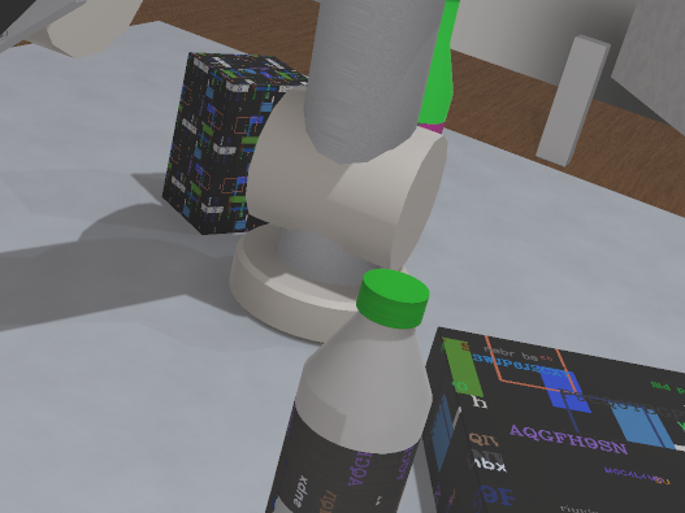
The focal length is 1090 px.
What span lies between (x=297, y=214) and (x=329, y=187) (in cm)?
3.4

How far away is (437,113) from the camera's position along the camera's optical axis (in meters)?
0.880

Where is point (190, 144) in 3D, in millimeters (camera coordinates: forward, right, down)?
(865, -121, -89)

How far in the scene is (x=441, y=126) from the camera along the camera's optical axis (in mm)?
894

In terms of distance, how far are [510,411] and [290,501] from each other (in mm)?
171

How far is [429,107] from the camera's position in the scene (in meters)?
0.873

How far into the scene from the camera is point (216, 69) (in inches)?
32.72

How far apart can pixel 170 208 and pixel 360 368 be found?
1.510 ft

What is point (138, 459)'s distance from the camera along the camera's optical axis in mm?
592

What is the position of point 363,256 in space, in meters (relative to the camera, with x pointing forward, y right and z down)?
(0.743, 0.014, 0.000)

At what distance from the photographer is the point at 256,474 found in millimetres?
604

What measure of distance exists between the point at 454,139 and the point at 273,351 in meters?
0.586

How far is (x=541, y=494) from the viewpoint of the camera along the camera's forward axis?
55.1 cm

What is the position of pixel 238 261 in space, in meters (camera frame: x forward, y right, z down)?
(0.769, -0.074, 0.004)

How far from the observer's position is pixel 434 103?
2.866ft

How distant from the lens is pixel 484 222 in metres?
1.035
